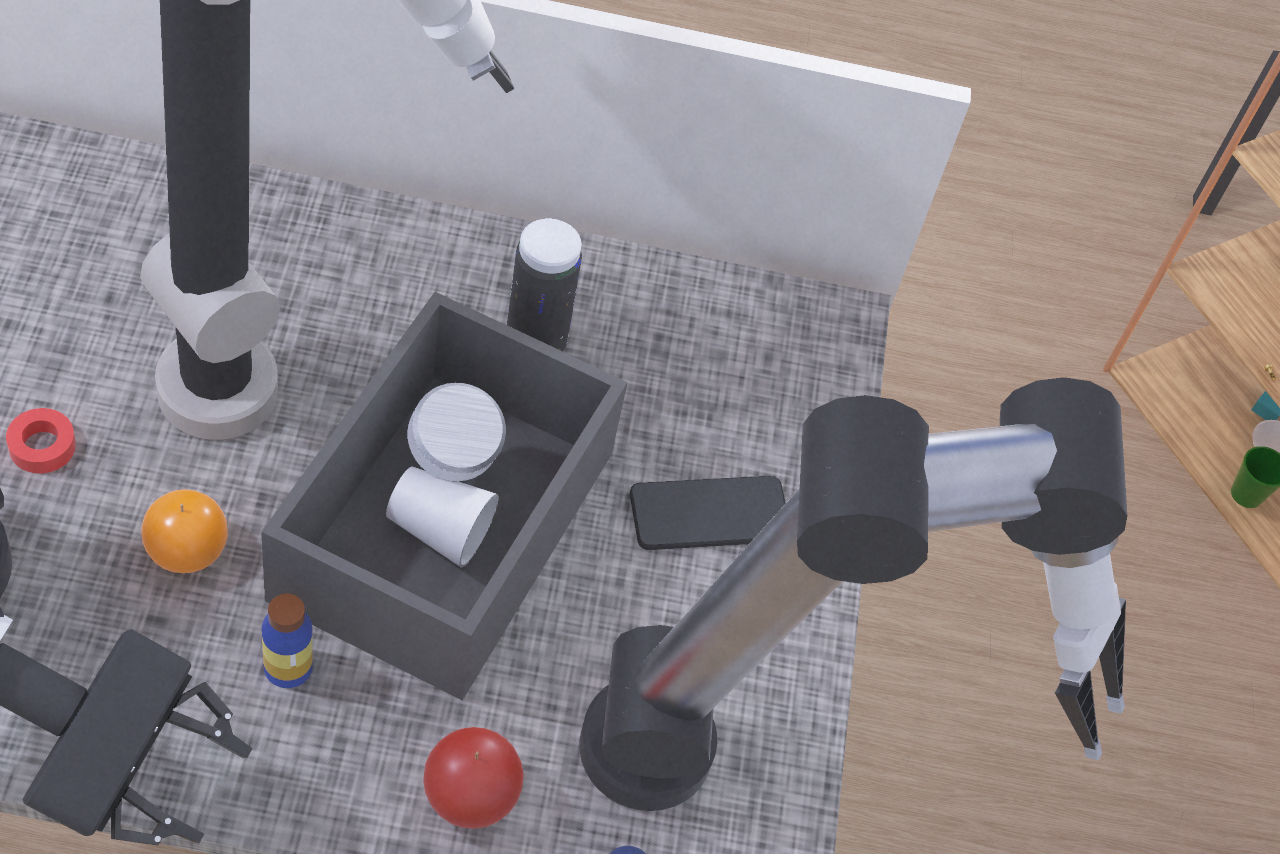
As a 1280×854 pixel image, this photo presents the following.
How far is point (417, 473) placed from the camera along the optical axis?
1.761 meters

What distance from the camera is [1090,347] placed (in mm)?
3008

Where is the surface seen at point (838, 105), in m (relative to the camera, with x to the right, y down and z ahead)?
(0.190, -0.307, 1.867)

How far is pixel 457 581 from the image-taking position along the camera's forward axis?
1.775 meters

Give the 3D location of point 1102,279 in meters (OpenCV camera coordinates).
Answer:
(0.732, -0.233, 3.090)

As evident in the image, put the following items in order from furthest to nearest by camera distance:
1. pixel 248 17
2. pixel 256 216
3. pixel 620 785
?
pixel 256 216 → pixel 620 785 → pixel 248 17

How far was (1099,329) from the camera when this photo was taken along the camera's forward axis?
3.031 meters

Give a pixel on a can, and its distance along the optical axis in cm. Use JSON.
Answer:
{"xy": [456, 432], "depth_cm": 174.4}

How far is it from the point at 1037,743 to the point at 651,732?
3.853ft

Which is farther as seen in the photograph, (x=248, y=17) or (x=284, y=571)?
(x=284, y=571)

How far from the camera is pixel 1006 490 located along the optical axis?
136.7 cm

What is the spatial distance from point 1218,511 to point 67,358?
172.9 cm

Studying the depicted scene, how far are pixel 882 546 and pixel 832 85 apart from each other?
2.200 feet

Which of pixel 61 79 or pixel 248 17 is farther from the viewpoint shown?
pixel 61 79

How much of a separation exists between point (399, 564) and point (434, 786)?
0.815ft

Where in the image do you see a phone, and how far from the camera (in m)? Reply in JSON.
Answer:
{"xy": [704, 511], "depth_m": 1.847}

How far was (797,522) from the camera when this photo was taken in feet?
4.464

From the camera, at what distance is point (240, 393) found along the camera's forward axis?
1820 mm

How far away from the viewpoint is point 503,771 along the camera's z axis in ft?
5.260
